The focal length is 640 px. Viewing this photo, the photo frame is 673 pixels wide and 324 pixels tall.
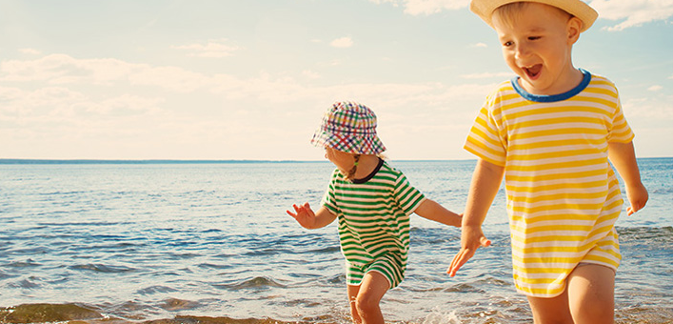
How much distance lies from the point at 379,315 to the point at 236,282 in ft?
13.9

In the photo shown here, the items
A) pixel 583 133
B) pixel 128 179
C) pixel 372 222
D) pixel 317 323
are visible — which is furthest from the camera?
pixel 128 179

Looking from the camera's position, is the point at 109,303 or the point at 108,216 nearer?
the point at 109,303

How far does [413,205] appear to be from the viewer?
389 cm

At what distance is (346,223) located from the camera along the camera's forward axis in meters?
4.08

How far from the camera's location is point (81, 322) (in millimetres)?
5945

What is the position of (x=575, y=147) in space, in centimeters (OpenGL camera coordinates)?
(92, 5, -238)

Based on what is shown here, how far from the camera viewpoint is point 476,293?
674 cm

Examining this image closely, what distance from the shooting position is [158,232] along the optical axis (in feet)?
48.1

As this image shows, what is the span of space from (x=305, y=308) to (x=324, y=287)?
1.08 meters

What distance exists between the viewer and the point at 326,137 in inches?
153

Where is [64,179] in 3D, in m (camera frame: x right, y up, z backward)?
(-25.30, -1.55, -64.26)

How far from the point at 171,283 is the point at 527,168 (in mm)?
6263

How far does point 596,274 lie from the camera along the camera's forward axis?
2.30 m

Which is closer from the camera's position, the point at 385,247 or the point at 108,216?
the point at 385,247

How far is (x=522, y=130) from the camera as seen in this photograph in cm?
247

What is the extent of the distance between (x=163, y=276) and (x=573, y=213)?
6917mm

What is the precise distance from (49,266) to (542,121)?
8553mm

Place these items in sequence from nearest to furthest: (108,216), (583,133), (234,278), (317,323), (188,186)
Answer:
(583,133)
(317,323)
(234,278)
(108,216)
(188,186)

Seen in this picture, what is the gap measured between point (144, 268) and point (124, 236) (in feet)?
14.9

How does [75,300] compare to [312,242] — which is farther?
[312,242]

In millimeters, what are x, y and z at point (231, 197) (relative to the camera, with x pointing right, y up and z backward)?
(-5232, -1794, -33937)

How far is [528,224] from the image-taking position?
247cm
